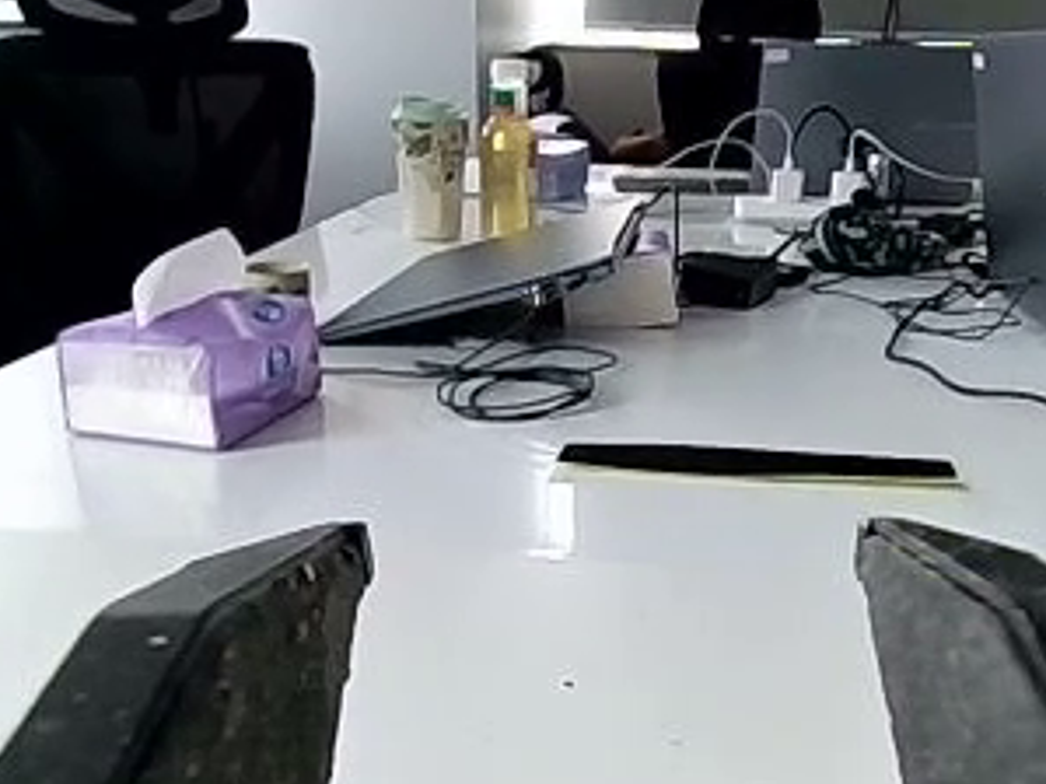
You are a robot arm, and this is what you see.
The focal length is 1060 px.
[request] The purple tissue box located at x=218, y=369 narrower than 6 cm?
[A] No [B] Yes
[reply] A
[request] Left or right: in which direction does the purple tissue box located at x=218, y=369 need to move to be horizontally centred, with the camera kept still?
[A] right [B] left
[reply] A
